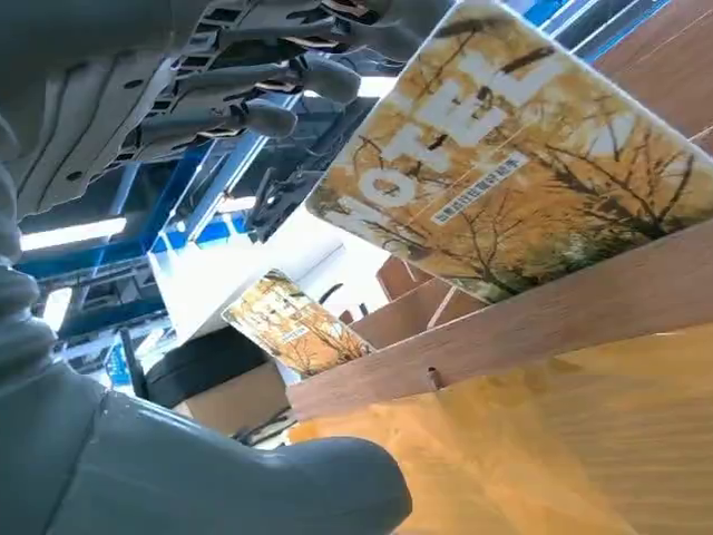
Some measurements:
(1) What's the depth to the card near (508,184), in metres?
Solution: About 0.075 metres from the camera.
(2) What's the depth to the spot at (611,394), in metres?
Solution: About 0.082 metres from the camera.
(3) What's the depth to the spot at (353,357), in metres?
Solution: About 0.147 metres from the camera.
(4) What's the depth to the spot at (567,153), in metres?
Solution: About 0.067 metres from the camera.
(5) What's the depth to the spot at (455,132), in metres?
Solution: About 0.070 metres from the camera.
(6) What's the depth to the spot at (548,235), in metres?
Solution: About 0.081 metres from the camera.
